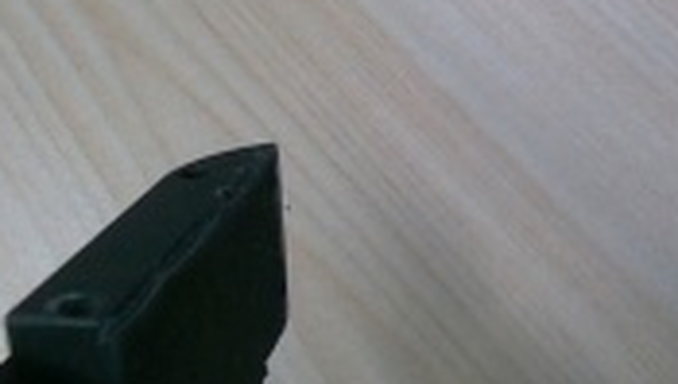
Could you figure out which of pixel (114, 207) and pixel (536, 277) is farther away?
pixel (114, 207)
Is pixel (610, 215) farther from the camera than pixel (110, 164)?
no
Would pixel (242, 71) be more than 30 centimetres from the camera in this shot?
no
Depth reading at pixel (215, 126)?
about 15.7 centimetres
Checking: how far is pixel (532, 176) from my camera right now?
about 13.8 centimetres
